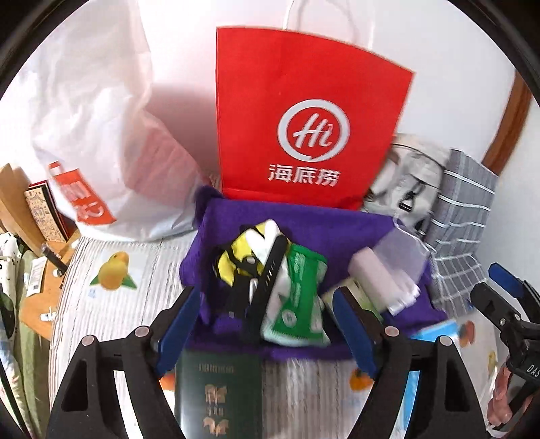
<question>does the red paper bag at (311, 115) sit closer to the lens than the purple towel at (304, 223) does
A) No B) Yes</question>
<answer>B</answer>
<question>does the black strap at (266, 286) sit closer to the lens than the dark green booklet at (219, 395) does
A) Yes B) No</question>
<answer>B</answer>
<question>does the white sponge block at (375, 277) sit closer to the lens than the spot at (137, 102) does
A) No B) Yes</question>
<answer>A</answer>
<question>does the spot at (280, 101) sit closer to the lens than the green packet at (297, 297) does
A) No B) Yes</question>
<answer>B</answer>
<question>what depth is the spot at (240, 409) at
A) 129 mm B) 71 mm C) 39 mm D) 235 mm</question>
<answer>A</answer>
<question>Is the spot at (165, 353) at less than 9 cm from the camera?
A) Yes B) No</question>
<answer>A</answer>
